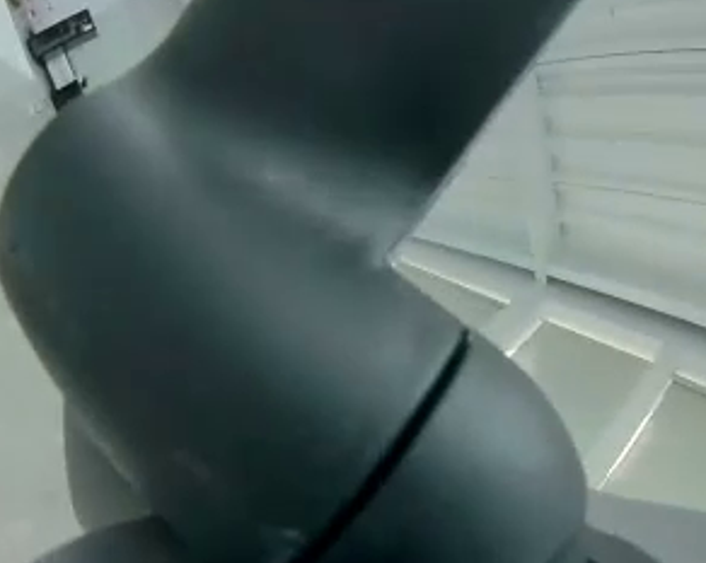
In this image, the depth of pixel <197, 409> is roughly 72 mm.
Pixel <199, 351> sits 73 mm from the camera.
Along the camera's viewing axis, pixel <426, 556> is 70 mm out.
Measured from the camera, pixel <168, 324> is 73 mm away.
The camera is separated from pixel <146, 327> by 73 mm.
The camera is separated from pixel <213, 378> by 72 mm.
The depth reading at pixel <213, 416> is 72 mm.
